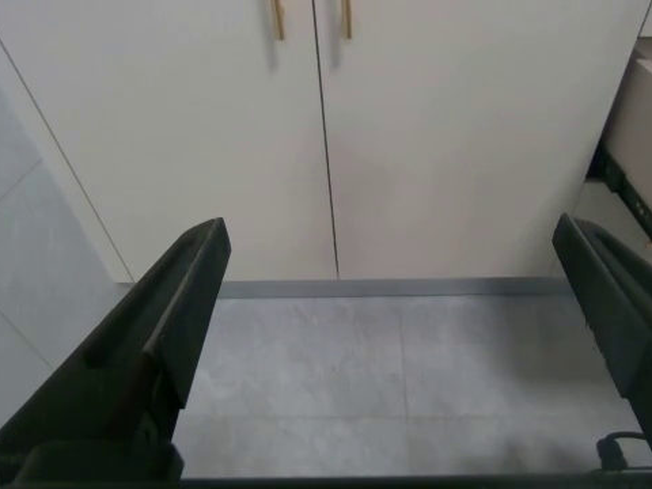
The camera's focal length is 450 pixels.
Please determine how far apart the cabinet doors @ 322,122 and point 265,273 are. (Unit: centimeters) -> 35.2 cm
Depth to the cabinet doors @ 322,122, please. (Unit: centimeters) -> 66.4 cm
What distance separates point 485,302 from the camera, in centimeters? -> 96.0 cm
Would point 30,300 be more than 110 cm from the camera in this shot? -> nope
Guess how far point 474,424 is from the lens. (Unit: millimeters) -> 774 mm
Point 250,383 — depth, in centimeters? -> 86.6 cm
